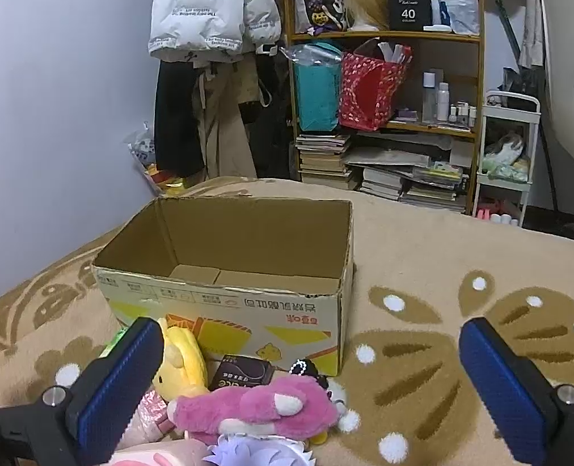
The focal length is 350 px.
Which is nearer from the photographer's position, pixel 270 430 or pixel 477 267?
pixel 270 430

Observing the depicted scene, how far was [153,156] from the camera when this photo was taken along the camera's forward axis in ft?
4.282

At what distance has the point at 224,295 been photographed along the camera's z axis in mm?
277

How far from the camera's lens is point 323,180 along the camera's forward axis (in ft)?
4.419

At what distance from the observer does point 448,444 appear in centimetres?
23.3

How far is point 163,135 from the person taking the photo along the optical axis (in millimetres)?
1247

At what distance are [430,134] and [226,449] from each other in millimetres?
1186

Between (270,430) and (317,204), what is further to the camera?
(317,204)

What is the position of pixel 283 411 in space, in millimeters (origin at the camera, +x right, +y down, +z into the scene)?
(-4, 117, 209)

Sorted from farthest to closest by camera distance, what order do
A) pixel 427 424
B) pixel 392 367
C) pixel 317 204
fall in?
1. pixel 317 204
2. pixel 392 367
3. pixel 427 424

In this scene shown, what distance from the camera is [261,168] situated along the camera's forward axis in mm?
1405

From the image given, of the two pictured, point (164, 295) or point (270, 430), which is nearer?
point (270, 430)

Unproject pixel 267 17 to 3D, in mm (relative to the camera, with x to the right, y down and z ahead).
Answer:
(-76, -729, 1030)

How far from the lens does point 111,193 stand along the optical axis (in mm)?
1333

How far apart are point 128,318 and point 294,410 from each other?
0.731ft

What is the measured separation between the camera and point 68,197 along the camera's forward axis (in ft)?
3.865

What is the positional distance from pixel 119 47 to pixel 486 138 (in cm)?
145.6

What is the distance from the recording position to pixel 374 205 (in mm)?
620

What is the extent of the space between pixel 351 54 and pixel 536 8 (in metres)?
0.694

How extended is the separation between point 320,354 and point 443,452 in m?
0.142

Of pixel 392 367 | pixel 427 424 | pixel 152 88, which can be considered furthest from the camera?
pixel 152 88

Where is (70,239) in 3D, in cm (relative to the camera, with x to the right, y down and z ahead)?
(-88.1, 3.4, 122.3)

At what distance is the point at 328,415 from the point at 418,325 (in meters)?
0.180
